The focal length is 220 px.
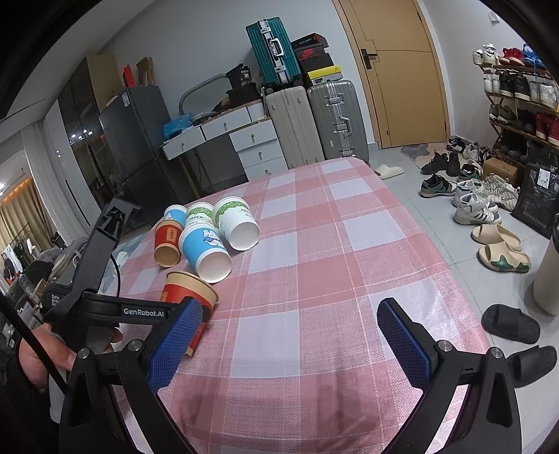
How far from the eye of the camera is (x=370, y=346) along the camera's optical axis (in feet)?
0.538

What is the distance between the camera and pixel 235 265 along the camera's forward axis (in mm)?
320

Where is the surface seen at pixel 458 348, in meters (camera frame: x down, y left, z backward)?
(0.095, -0.149, -0.125)

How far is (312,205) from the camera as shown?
15.63 inches

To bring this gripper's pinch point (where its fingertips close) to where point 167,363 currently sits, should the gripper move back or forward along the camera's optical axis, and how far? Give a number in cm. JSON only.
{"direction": "back", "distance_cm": 6.2}

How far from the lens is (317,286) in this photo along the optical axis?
241 mm

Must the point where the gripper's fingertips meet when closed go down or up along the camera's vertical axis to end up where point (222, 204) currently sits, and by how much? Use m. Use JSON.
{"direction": "up", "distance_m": 0.098}

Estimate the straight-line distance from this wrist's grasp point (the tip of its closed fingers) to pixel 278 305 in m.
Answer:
0.114

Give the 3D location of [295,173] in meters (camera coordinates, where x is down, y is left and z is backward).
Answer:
(-0.185, -0.019, -0.577)

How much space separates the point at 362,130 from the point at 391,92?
82.3 cm

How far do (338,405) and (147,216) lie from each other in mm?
2329

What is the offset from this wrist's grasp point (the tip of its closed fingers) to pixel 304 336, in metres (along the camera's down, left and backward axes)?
(0.058, -0.014, -0.065)

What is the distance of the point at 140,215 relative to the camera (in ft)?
6.419

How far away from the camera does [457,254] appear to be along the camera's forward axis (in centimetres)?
70.4

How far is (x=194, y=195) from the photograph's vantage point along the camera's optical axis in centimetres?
200.5

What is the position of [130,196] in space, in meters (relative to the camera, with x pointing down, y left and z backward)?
(-0.468, 1.699, -1.815)

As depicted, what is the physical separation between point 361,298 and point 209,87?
7.143 feet

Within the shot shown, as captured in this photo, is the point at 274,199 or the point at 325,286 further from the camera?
the point at 274,199

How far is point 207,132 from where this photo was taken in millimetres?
1442

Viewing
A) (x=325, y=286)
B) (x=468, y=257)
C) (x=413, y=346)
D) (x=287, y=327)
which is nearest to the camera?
(x=413, y=346)

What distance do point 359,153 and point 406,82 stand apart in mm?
1113

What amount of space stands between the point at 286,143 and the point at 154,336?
5.344 feet

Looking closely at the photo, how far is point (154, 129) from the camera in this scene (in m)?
1.497

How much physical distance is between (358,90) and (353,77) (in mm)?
146

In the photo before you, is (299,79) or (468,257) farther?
(299,79)

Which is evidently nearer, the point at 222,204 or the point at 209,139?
the point at 222,204

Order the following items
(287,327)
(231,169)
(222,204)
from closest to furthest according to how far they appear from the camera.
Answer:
(287,327)
(222,204)
(231,169)
